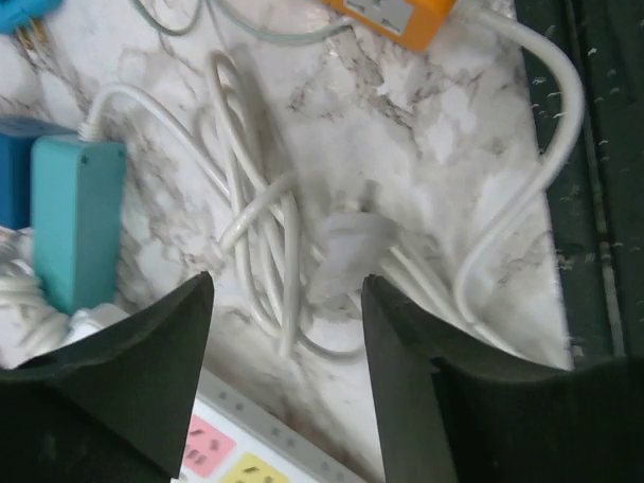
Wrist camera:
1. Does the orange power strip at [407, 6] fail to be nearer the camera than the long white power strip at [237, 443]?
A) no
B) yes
A) no
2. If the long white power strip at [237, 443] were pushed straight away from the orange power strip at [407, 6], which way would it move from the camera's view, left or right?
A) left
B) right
A) left
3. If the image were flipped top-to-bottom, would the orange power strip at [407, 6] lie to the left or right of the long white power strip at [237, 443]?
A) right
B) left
A) right
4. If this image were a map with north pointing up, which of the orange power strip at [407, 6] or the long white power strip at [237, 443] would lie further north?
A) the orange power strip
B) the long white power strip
A) the orange power strip
